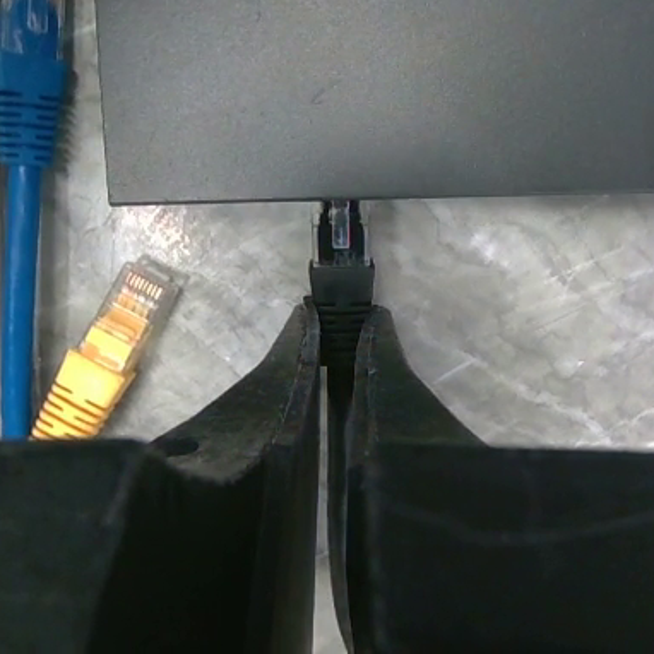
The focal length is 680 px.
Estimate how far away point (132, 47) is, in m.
0.122
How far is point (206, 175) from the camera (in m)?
0.125
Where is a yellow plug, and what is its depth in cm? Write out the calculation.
Pixel: (98, 370)
Edges: (81, 342), (134, 371)
Span in the image = sqrt((134 - 81)^2 + (371 - 342)^2) = 60 px
Real span ≈ 1.2 cm
Depth = focal length * real span / span in the image = 680 * 1.2 / 60 = 13.6 cm
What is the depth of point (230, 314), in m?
0.153
